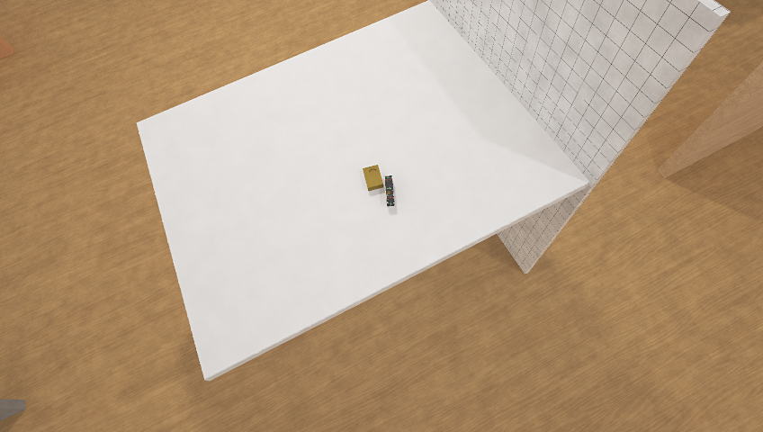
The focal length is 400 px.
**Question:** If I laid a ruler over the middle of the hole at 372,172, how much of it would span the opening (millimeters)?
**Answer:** 23

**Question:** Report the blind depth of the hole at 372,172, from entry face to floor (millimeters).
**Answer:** 4

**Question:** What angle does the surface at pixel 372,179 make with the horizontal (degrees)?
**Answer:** 2

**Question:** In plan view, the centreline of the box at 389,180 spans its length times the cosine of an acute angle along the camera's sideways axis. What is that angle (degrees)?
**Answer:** 87

